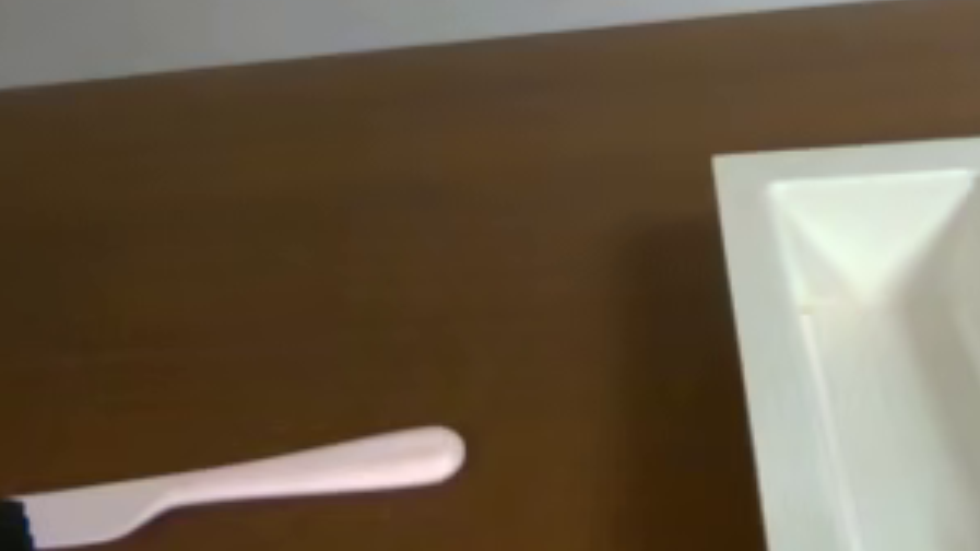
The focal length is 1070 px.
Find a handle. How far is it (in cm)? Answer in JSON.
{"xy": [398, 460], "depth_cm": 33.2}
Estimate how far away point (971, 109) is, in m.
0.479
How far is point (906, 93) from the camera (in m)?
0.501
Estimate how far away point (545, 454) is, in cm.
33.0
